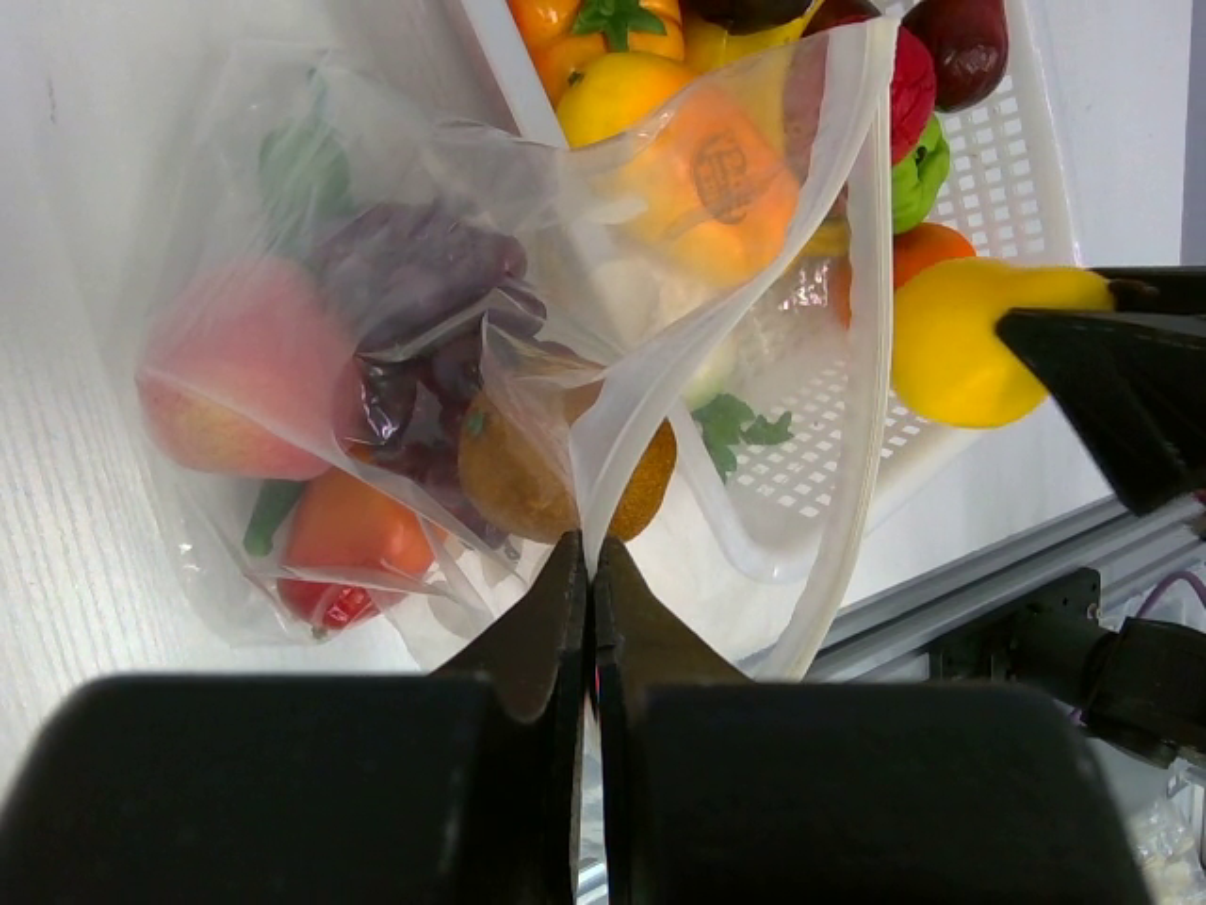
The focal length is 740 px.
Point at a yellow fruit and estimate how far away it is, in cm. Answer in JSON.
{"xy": [956, 376], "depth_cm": 28.3}
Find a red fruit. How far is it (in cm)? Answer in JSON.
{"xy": [249, 385], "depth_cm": 25.6}
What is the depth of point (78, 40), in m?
0.26
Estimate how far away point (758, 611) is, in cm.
44.6
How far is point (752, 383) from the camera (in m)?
0.37
